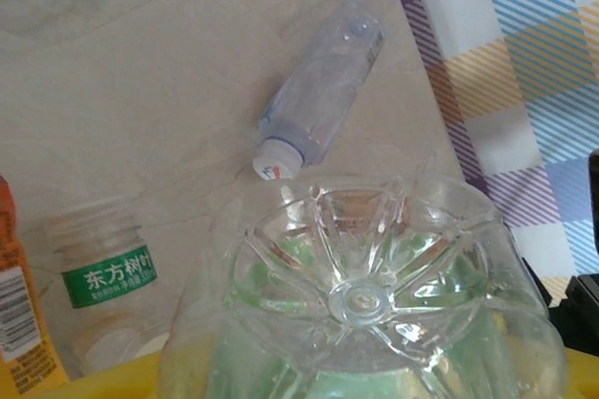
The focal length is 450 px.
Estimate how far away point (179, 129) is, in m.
0.297
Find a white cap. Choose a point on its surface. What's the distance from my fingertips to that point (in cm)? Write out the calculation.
Where the fingertips would meet: at (362, 360), depth ≈ 9.3 cm
White cap: at (277, 160), depth ≈ 31.0 cm
Ahead = object depth − fingertip depth = 31.0 − 9.3 = 21.7 cm
Right of the fingertips ≈ -5.6 cm
Down from the fingertips ≈ -5.6 cm
Distance = √(ahead² + right² + down²) = √(21.7² + (-5.6)² + (-5.6)²) = 23.1 cm
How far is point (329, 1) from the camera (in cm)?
43.0
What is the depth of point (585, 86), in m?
0.527
